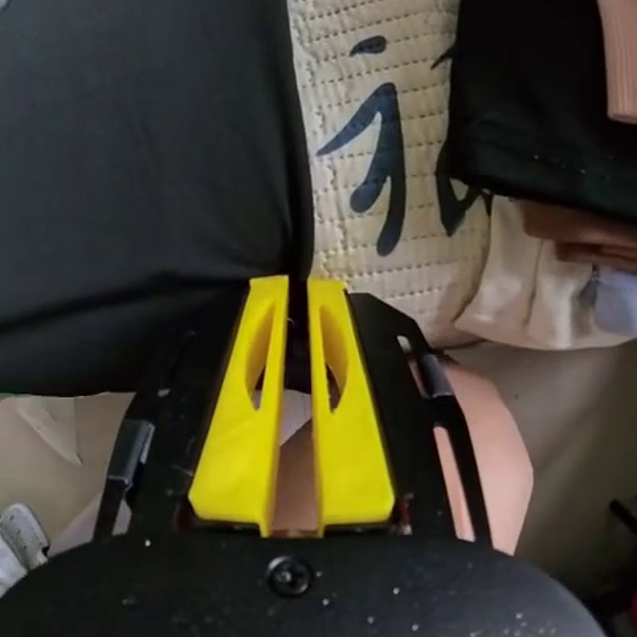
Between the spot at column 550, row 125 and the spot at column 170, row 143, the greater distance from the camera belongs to the spot at column 170, row 143.
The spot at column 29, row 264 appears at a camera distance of 16 cm.
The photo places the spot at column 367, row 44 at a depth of 15 cm.
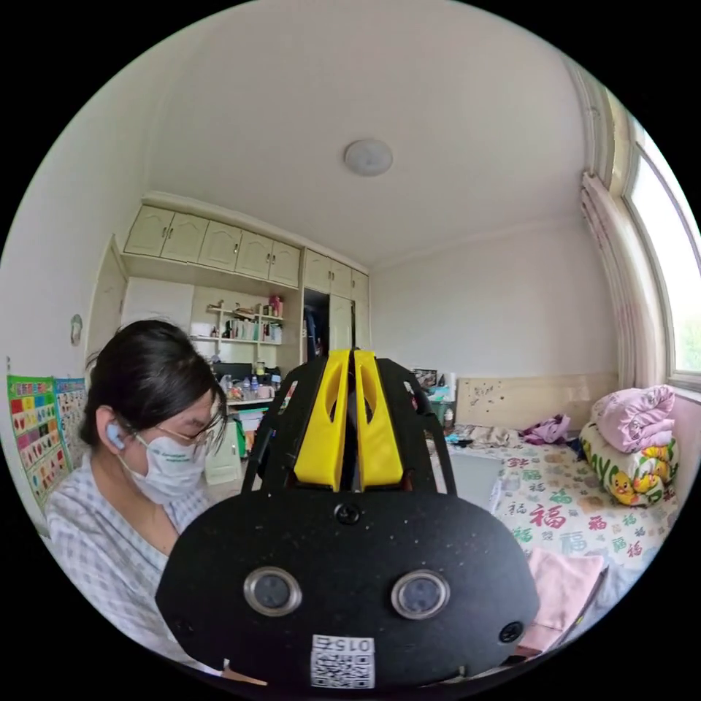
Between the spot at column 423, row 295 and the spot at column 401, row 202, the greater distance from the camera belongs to the spot at column 423, row 295.
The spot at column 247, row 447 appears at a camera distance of 212 cm.
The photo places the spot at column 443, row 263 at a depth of 256 cm.
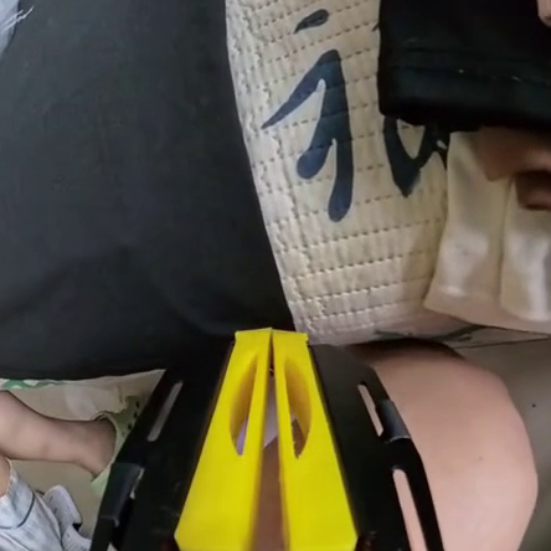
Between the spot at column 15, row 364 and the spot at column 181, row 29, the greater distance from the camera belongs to the spot at column 15, row 364.
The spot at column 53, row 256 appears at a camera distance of 18 cm.
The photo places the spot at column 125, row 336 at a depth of 19 cm.
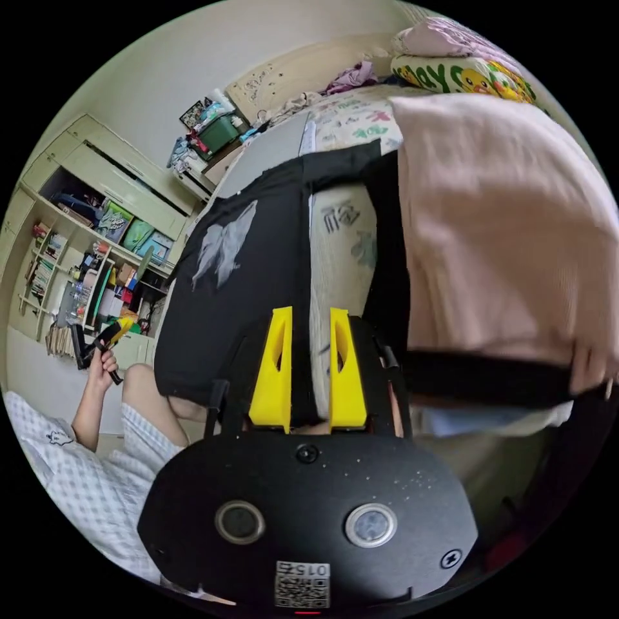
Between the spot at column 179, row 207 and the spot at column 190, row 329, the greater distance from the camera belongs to the spot at column 179, row 207.
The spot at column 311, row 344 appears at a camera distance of 24 cm.
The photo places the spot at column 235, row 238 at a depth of 40 cm.
